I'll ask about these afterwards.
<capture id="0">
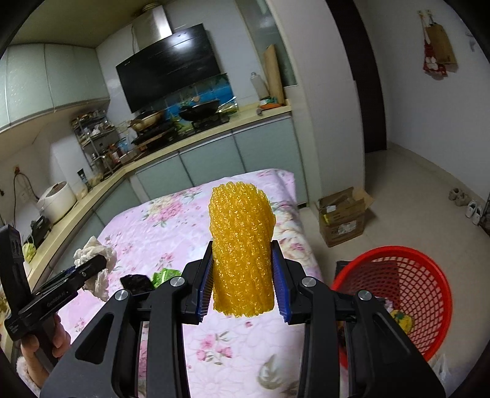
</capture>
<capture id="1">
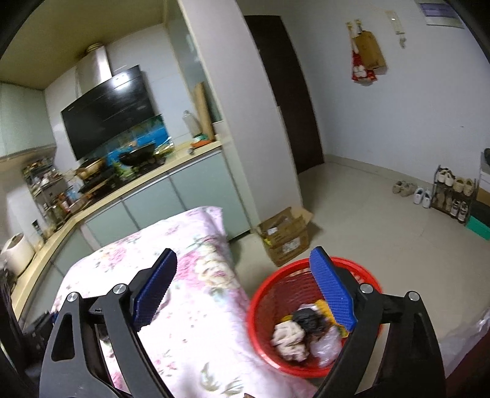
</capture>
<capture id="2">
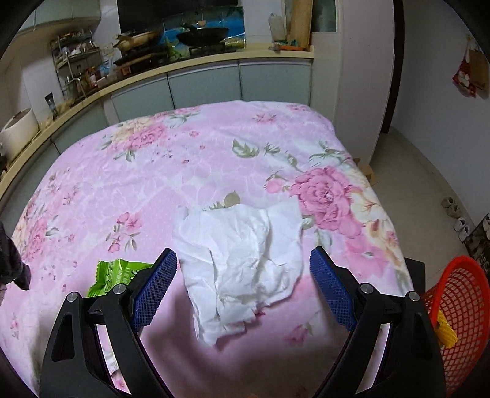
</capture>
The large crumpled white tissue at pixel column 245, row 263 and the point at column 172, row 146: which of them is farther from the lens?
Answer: point at column 172, row 146
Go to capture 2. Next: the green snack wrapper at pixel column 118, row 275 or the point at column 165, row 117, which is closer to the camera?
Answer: green snack wrapper at pixel column 118, row 275
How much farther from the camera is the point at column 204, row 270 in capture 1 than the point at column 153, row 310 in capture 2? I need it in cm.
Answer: 26.5
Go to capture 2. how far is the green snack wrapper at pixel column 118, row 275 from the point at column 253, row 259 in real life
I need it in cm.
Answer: 9.2
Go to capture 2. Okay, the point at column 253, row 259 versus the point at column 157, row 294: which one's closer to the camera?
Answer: point at column 157, row 294
